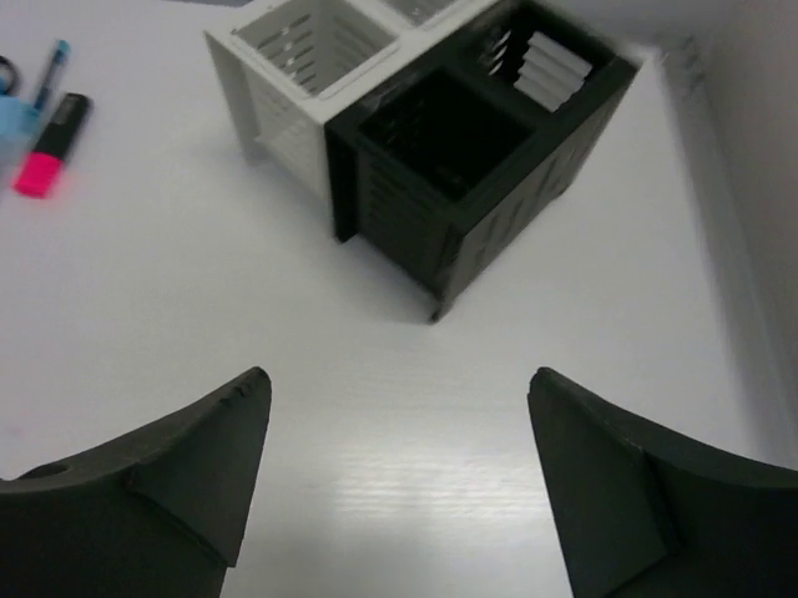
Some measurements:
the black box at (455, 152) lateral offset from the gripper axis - right: 0.04 metres
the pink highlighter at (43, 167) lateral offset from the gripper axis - left: 0.29 metres
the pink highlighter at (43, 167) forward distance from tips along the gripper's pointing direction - 0.26 metres
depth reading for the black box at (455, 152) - 0.33 metres
